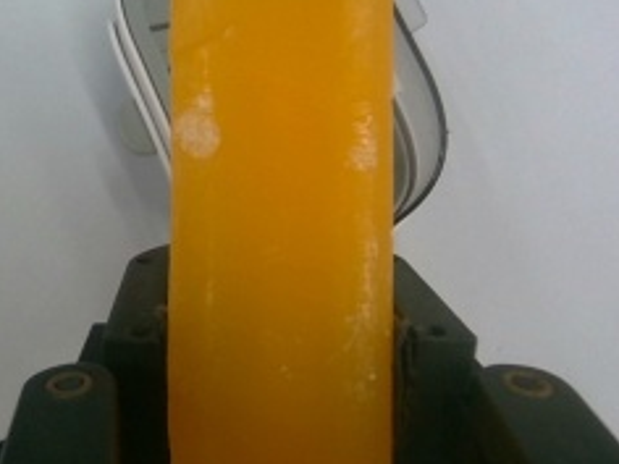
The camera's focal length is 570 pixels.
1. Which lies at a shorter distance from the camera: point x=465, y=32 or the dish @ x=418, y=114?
dish @ x=418, y=114
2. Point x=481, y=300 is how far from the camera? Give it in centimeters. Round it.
24
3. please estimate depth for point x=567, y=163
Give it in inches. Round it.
10
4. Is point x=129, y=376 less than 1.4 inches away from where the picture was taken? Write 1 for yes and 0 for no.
0
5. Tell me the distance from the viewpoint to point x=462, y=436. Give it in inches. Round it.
3
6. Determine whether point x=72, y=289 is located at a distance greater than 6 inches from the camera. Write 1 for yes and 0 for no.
1
